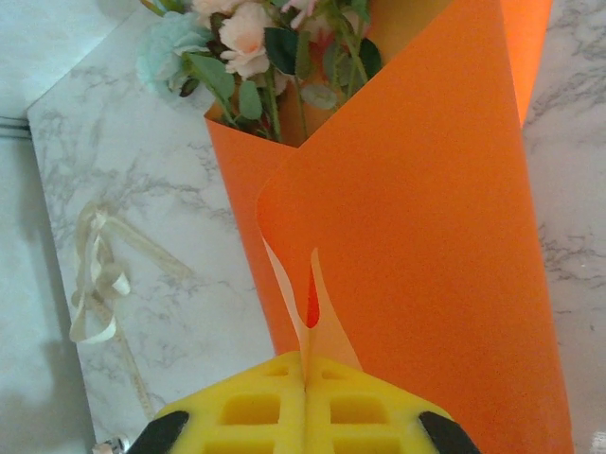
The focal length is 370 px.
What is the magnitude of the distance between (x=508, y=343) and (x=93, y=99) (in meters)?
0.582

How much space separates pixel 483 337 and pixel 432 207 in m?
0.083

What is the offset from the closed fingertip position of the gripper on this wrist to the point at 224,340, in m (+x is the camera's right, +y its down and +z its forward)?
(-0.091, 0.092, 0.339)

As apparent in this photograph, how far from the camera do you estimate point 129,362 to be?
55.9cm

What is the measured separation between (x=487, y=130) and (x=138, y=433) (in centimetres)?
62.7

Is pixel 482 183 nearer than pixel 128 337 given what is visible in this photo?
Yes

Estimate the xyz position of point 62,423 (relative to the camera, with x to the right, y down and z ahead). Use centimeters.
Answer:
(-44.4, 35.8, 68.4)

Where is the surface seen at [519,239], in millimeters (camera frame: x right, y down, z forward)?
(122, 5, 208)

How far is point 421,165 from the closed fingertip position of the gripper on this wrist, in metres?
0.164

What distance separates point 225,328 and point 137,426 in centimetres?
28.5

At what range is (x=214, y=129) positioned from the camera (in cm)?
37.6

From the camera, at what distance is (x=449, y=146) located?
0.703 feet

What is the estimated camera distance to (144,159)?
1.566 ft

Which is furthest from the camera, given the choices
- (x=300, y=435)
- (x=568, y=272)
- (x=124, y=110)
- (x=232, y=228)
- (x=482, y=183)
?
(x=124, y=110)

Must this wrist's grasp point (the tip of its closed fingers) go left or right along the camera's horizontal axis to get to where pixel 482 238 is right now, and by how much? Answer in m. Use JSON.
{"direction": "right", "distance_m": 0.103}

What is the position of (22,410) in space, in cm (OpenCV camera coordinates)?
(-48.4, 31.1, 63.8)

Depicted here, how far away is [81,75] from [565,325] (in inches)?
25.45

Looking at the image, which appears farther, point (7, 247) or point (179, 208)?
point (7, 247)

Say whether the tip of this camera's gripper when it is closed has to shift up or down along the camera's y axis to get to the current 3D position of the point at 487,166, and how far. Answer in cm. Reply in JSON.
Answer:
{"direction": "up", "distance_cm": 7.2}

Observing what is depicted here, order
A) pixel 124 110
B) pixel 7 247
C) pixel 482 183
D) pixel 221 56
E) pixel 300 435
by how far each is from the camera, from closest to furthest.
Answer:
pixel 300 435 → pixel 482 183 → pixel 221 56 → pixel 124 110 → pixel 7 247

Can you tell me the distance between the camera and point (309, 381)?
7.5 centimetres

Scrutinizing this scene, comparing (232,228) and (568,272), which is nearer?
(568,272)

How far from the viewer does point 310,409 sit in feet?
0.214

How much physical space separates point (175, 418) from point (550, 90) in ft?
0.902

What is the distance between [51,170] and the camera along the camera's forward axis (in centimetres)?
62.7

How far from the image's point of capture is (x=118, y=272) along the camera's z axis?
1.735 ft

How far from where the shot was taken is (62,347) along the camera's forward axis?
705mm
